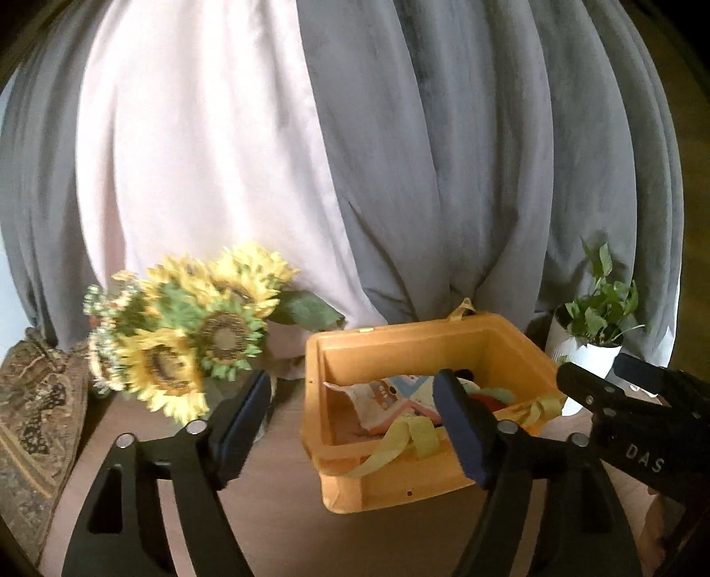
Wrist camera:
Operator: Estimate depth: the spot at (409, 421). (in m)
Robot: 0.198 m
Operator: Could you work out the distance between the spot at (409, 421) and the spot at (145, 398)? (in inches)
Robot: 9.4 in
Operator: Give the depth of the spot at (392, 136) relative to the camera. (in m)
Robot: 0.293 m
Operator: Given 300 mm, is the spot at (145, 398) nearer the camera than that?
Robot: yes
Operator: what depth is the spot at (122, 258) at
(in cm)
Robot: 38.7 cm
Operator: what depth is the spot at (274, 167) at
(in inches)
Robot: 12.0 in
